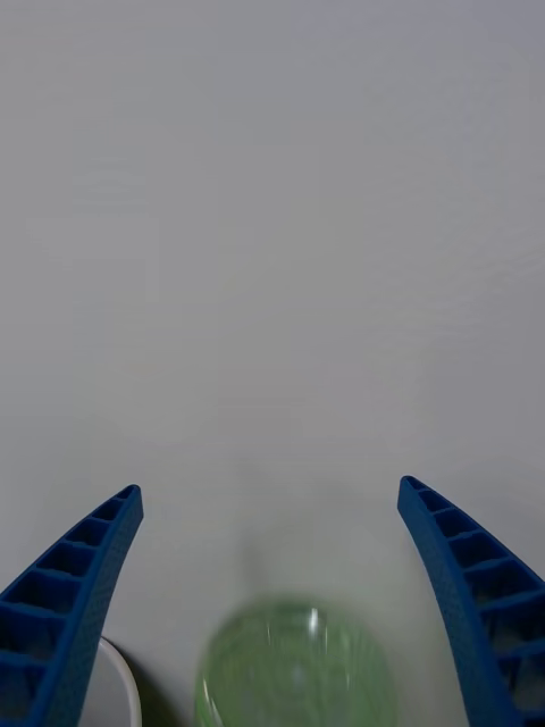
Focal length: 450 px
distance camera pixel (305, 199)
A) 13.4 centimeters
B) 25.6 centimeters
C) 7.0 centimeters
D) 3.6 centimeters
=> B
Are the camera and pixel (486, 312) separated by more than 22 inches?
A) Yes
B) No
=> B
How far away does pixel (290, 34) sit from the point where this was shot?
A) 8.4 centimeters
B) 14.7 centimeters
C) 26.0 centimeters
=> C
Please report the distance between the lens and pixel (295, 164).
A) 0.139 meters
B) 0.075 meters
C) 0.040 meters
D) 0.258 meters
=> D
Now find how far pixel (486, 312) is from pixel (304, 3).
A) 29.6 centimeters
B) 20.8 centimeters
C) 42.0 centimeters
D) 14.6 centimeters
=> B
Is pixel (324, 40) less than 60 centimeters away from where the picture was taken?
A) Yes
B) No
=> A
